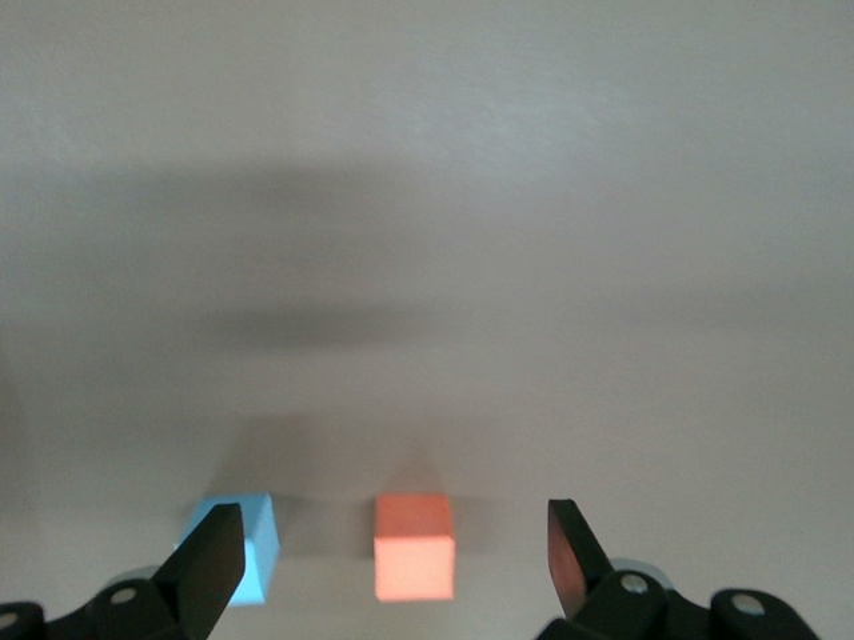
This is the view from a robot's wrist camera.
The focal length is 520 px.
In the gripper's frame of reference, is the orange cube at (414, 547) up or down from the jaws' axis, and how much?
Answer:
down by 5.7in
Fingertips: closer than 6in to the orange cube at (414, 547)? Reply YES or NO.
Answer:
NO
